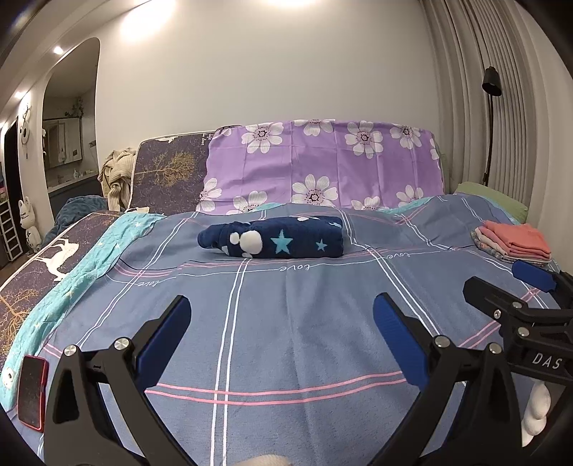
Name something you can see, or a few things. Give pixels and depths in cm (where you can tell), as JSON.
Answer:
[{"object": "purple flowered cover", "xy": [322, 165], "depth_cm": 112.9}, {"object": "red phone", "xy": [32, 391]}]

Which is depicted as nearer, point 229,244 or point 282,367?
point 282,367

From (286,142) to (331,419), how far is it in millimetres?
1203

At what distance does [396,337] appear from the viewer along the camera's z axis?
8.4 centimetres

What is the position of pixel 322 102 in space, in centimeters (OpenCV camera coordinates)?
(24.3, -81.0, 118.2)

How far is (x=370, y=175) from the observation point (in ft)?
3.686

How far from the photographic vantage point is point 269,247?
20.85 inches

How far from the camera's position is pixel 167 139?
3.801ft

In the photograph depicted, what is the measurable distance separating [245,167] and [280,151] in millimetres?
211

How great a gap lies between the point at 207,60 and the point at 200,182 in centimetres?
87.6

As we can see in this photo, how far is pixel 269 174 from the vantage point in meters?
1.125

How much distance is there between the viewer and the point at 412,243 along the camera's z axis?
0.702 meters

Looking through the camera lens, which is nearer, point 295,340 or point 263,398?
point 263,398

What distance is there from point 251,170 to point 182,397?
1077mm

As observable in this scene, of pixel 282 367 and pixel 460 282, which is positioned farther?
pixel 460 282

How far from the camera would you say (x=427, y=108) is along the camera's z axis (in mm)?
1180

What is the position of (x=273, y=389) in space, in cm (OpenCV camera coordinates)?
(-1.1, 18.1, 20.6)

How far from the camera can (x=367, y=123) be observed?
1150 millimetres
